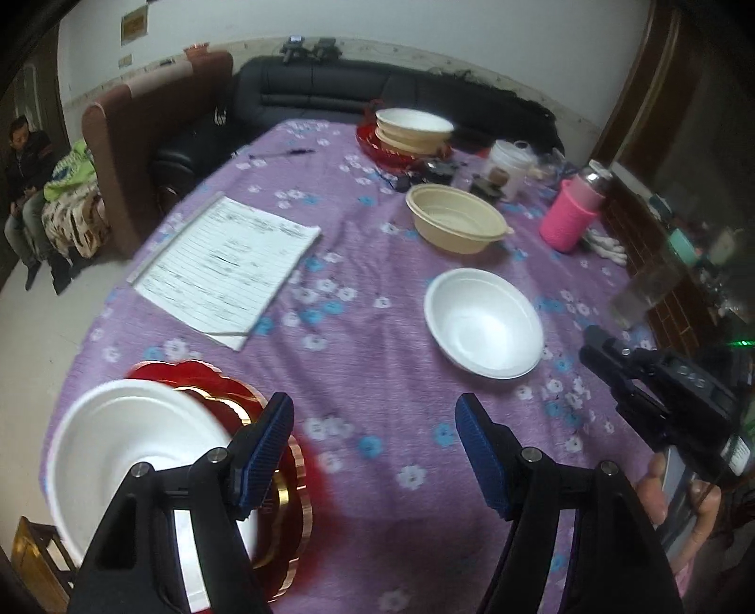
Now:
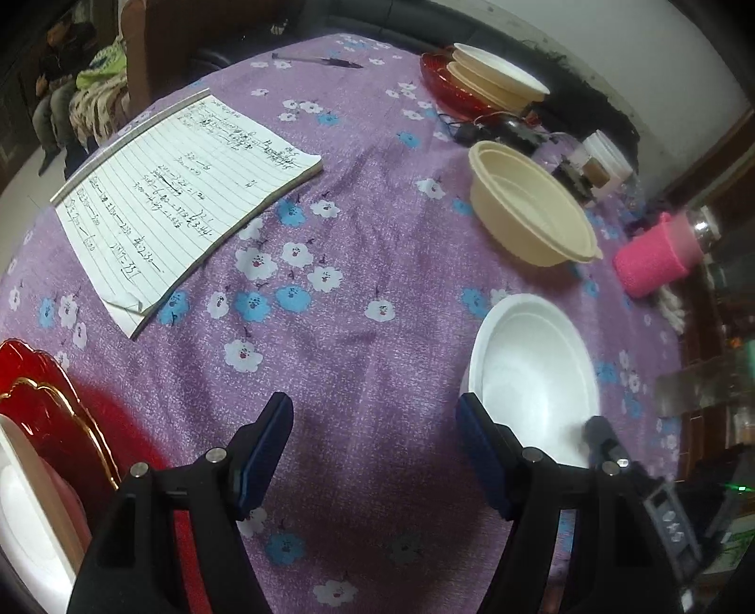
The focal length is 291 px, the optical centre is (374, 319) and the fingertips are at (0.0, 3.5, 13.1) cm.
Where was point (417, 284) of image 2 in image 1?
[398, 284]
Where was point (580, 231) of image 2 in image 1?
[494, 221]
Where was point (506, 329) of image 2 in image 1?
[448, 292]
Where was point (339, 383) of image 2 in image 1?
[372, 342]
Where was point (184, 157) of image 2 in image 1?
[229, 243]
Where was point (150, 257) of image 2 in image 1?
[236, 304]
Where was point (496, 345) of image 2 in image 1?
[445, 303]
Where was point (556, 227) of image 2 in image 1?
[478, 225]
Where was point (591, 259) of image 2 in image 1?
[501, 235]
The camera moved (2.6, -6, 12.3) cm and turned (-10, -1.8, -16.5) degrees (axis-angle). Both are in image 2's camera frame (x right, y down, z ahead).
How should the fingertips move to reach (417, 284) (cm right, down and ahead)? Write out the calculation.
Match in image 1: (398, 284)
Lens distortion: small
With the camera's turn undone = (398, 284) rotated by (10, 1.8, 16.5) degrees = (425, 241)
Disparity in y = 241 − 284 = -43 px
Pixels from centre = 241 − 319 = -78 px
Depth = (focal length × move down − pixels from centre × move ahead) ÷ disparity = (291 × (-6) − (-78) × 12.3) ÷ (-43) = (-1746 − (-959.4)) ÷ (-43) = -786.6 ÷ (-43) = 18.3 cm
Right of the camera = (x − centre x) × depth ÷ focal length = (417 − 374) × 18.3 ÷ 291 = 2.7 cm
Down from the camera = (y − centre y) × depth ÷ focal length = (284 − 319) × 18.3 ÷ 291 = -2.2 cm
Offset = (right, down, depth) − fingertips = (2.7, -2.2, 18.3) − (0.0, 3.5, 13.1) = (2.7, -5.7, 5.2) cm
Between the fingers? no
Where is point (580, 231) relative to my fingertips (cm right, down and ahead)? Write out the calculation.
Match in image 1: (494, 221)
Lens distortion: too large to triangulate
Depth by eye ≈ 21.6 cm
Right of the camera ≈ 19.5 cm
Down from the camera ≈ -8.3 cm
Offset = (right, down, depth) − fingertips = (19.5, -8.3, 21.6) − (0.0, 3.5, 13.1) = (19.5, -11.8, 8.5) cm
Between the fingers? no
